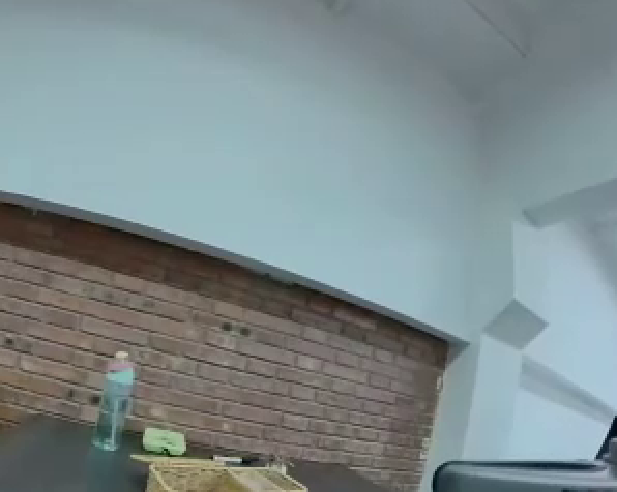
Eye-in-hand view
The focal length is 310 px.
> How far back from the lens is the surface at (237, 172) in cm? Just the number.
113.6
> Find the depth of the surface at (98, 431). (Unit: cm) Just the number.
60.2
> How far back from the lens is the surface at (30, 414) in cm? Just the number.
65.6
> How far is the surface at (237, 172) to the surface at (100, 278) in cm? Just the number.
60.6
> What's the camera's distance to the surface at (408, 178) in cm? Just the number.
156.0
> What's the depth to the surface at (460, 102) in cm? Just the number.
213.3
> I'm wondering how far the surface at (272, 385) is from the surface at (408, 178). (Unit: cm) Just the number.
114.3
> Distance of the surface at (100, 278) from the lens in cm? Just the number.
92.5
